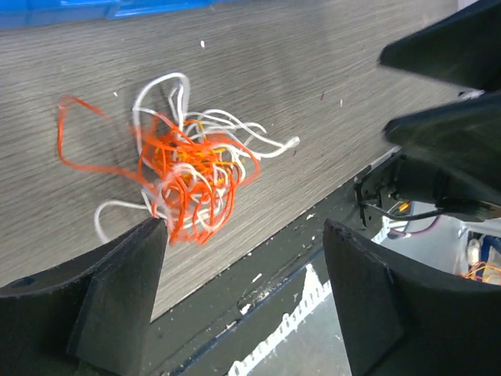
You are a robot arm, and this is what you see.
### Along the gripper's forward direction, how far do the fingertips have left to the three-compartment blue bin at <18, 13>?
Close to 6.4 centimeters.

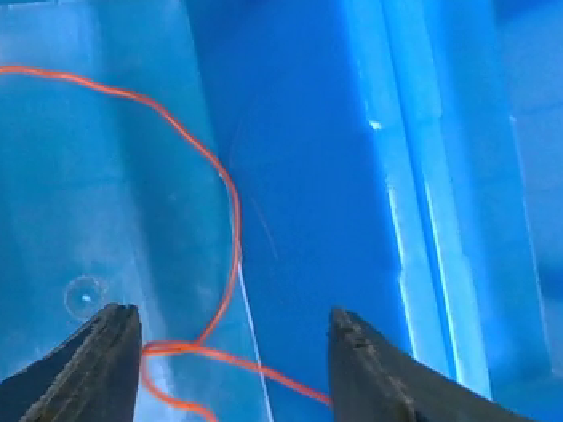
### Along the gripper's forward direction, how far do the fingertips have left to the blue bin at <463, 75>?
Close to 16.7 centimeters.

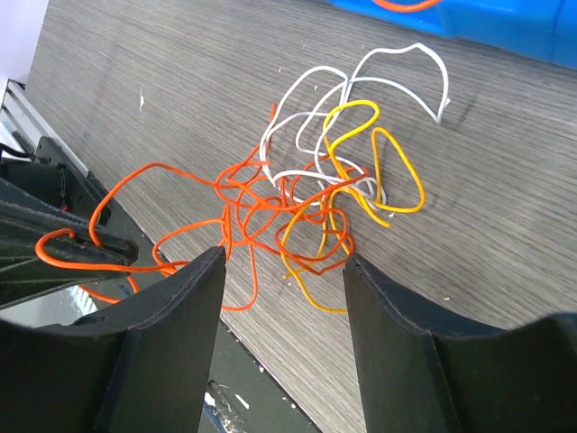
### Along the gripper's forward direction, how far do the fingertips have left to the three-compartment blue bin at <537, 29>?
Close to 3.8 centimeters.

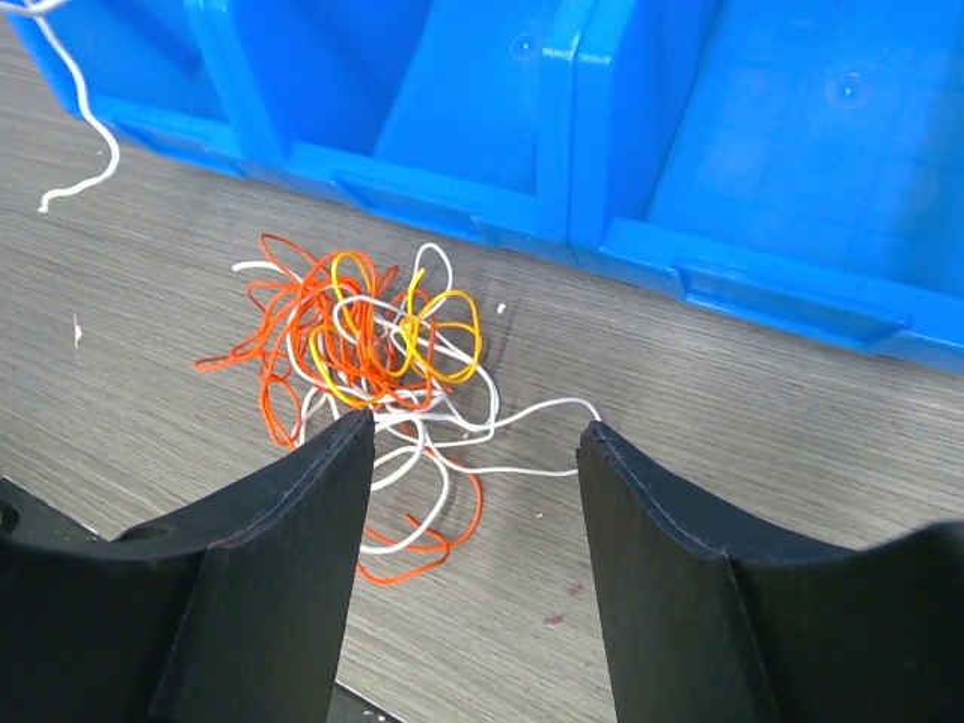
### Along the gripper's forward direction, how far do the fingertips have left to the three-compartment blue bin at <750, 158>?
Close to 14.9 centimeters.

